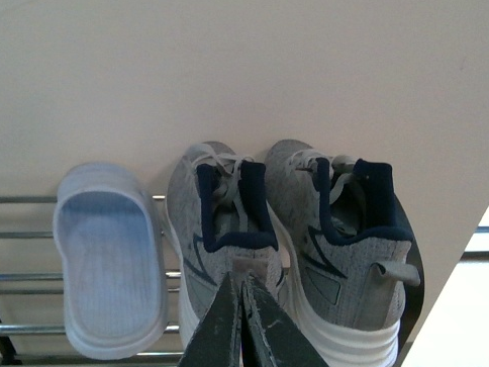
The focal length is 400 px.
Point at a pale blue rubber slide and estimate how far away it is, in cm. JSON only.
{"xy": [104, 222], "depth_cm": 39.0}
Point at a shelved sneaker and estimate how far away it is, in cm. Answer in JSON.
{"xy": [350, 253], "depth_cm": 23.5}
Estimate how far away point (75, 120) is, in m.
0.432
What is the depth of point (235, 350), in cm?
7.2
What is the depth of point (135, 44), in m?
0.388
